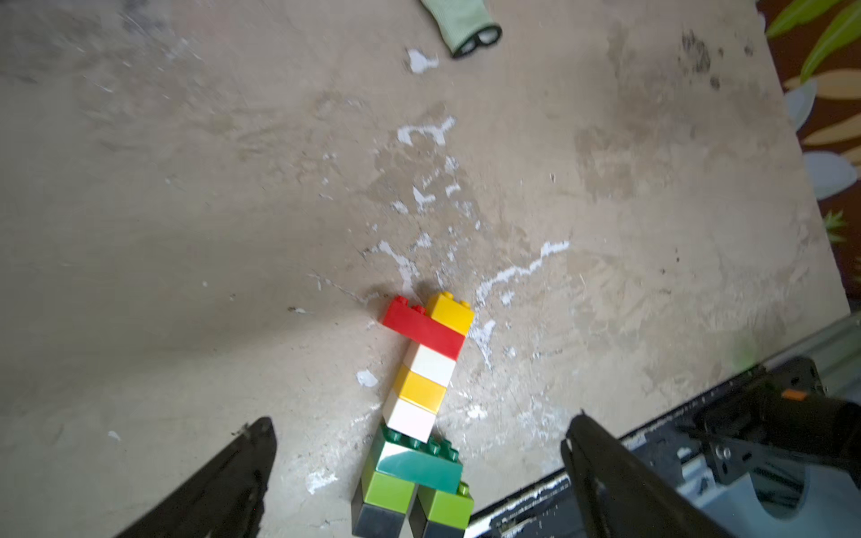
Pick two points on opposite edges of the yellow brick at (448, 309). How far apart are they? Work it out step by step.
Actual size ≈ 3.6 cm
Opposite edges: (430, 300), (471, 321)
Size in the image = √((471 − 430)² + (321 − 300)²) = 46 px
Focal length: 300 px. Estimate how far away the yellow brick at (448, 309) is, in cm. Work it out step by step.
Distance = focal length × actual size ÷ size in the image = 300 × 3.6 ÷ 46 = 23.5 cm
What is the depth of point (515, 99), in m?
0.31
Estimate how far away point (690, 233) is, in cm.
35.4
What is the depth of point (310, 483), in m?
0.22
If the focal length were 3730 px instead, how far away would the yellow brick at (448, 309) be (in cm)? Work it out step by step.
Distance = focal length × actual size ÷ size in the image = 3730 × 3.6 ÷ 46 = 291.9 cm
